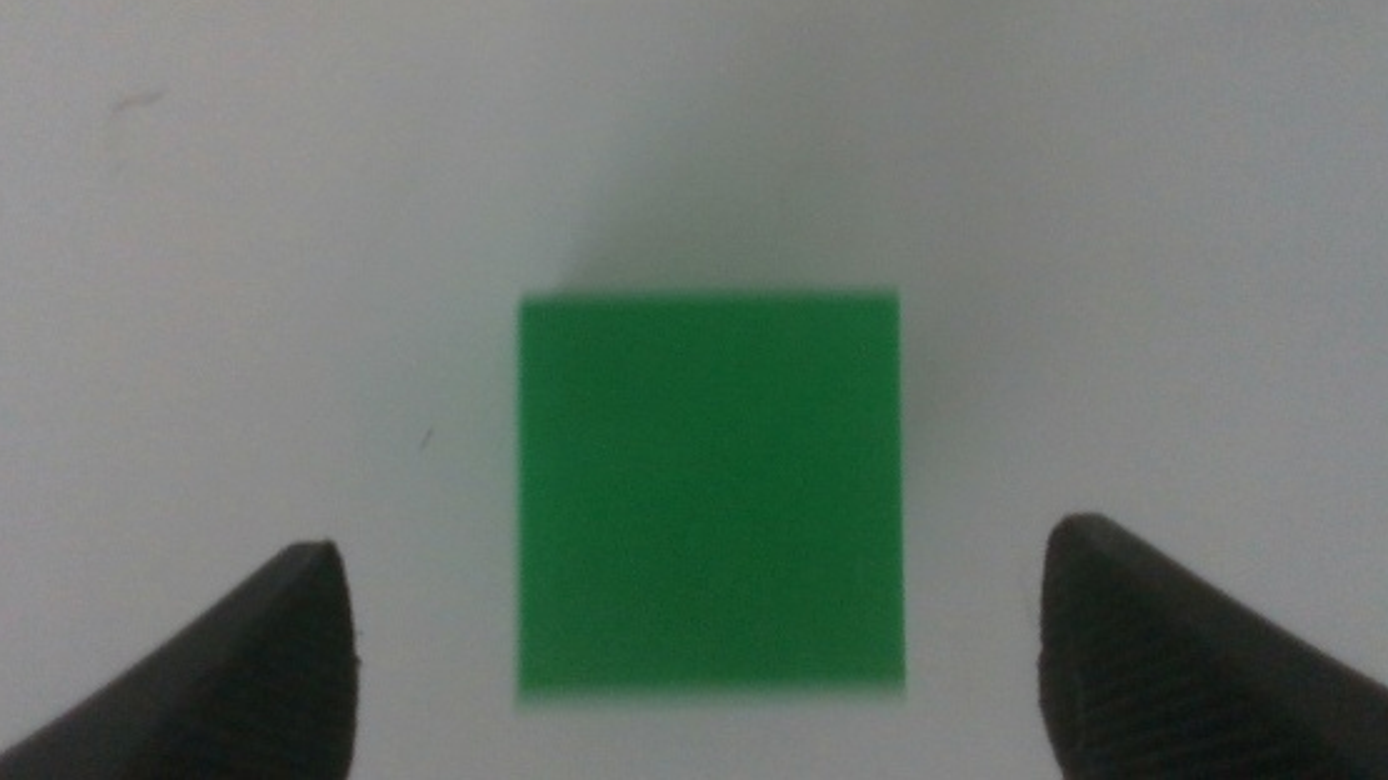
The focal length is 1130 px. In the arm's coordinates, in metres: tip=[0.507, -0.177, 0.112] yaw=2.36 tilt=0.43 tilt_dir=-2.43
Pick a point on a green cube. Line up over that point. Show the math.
Green cube: pixel (711, 496)
Where the gripper would land: (702, 560)
Offset right in the picture ≈ 0.001 m
Offset up in the picture ≈ 0.008 m
Picture right, in the arm's axes = (cos(yaw), sin(yaw)) = (cos(2.36), sin(2.36)) = (-0.710, 0.704)
Picture up, in the arm's axes = (-sin(yaw), cos(yaw)) = (-0.704, -0.710)
Move = offset right · picture right + offset up · picture up = 0.001 · (-0.710, 0.704) + 0.008 · (-0.704, -0.710) = (-0.006, -0.005) m
Goal = tip + move = (0.507, -0.177) + (-0.006, -0.005) = (0.501, -0.182) m
Distance to move = √((-0.006)² + (-0.005)²) = 0.008 m
Already lined up (within 0.02 m)? 0.008 < 0.02, so yes
